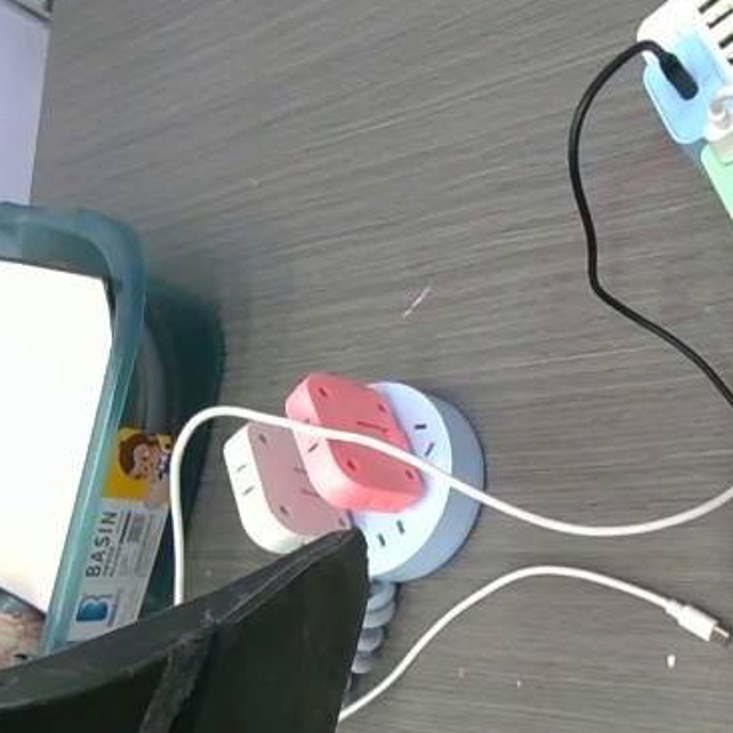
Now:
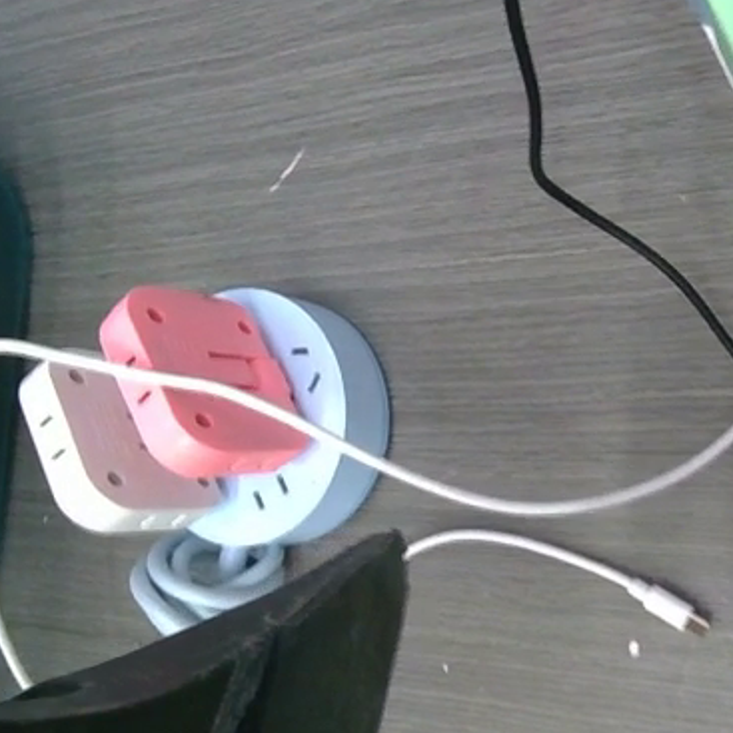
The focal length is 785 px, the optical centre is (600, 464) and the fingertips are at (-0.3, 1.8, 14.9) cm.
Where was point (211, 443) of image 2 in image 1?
[357, 481]
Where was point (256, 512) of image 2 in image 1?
[379, 549]
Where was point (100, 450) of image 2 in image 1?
[276, 489]
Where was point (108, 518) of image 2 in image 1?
[279, 537]
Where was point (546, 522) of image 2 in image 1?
[603, 556]
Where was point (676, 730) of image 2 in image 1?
[706, 730]
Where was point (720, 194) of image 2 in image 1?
out of view
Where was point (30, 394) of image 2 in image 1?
[232, 449]
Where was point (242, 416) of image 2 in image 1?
[379, 463]
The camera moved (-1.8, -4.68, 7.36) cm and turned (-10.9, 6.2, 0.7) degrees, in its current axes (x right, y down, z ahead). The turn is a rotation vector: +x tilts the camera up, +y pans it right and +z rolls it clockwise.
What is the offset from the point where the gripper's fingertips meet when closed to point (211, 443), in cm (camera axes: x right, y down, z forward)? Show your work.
Match in image 1: (357, 481)
Lens distortion: small
With the camera's turn undone = (357, 481) rotated by (10.9, -6.2, -0.7) degrees = (255, 332)
Disparity in y = 332 - 443 = -111 px
Pixels from centre = 332 - 464 = -132 px
Depth = (focal length × move down - pixels from centre × move ahead) / disparity = (785 × (-4.68) - (-132) × 7.36) / (-111) = (-3673.8 - (-971.52)) / (-111) = -2702.28 / (-111) = 24.3 cm
Right of the camera = (x - centre x) × depth / focal length = (211 - 600) × 24.3 / 785 = -12.0 cm
Down from the camera = (y - centre y) × depth / focal length = (443 - 464) × 24.3 / 785 = -0.7 cm
From the fingertips = (right, down, depth) - fingertips = (-12.0, -0.7, 24.3) - (-0.3, 1.8, 14.9) = (-11.7, -2.5, 9.4) cm
If I closed now, would that point be between the fingertips? no
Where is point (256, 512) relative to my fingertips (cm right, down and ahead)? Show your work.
Match in image 1: (379, 549)
Lens distortion: small
With the camera's turn undone = (379, 549) rotated by (10.9, -6.2, -0.7) degrees = (285, 403)
Disparity in y = 403 - 512 = -109 px
Pixels from centre = 403 - 464 = -61 px
Depth = (focal length × move down - pixels from centre × move ahead) / disparity = (785 × (-4.68) - (-61) × 7.36) / (-109) = (-3673.8 - (-448.96)) / (-109) = -3224.84 / (-109) = 29.6 cm
Right of the camera = (x - centre x) × depth / focal length = (256 - 600) × 29.6 / 785 = -13.0 cm
Down from the camera = (y - centre y) × depth / focal length = (512 - 464) × 29.6 / 785 = 1.8 cm
From the fingertips = (right, down, depth) - fingertips = (-13.0, 1.8, 29.6) - (-0.3, 1.8, 14.9) = (-12.7, 0.0, 14.7) cm
If I closed now, would that point be between the fingertips? no
